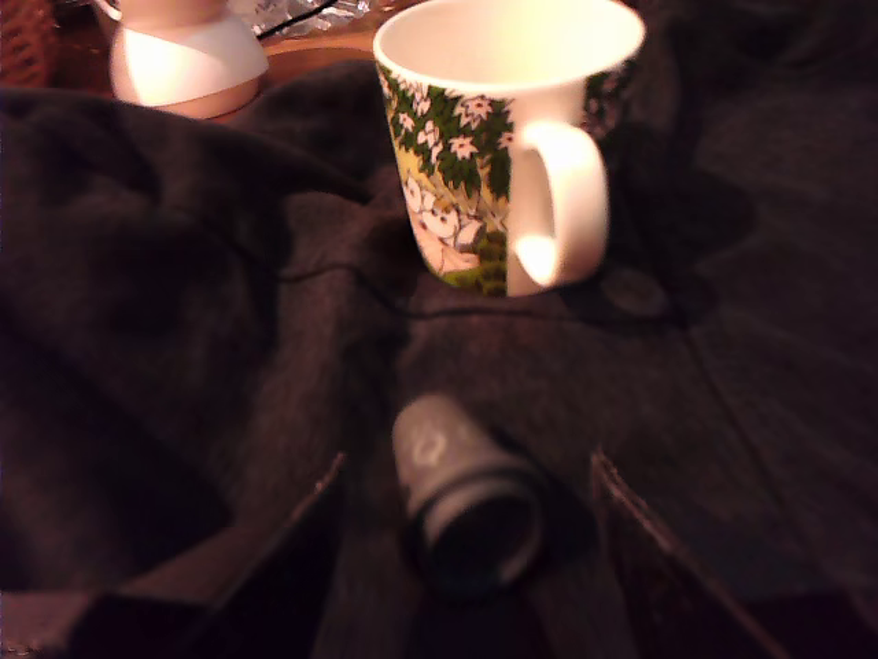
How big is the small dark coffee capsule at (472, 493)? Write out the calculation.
True span ≈ 4.6 cm
Edges: (449, 398), (495, 589)
Apparent span = sqrt((495 - 449)^2 + (589 - 398)^2) = 196 px
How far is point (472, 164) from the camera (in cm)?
18.1
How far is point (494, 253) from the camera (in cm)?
20.4
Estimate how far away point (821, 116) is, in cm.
29.9
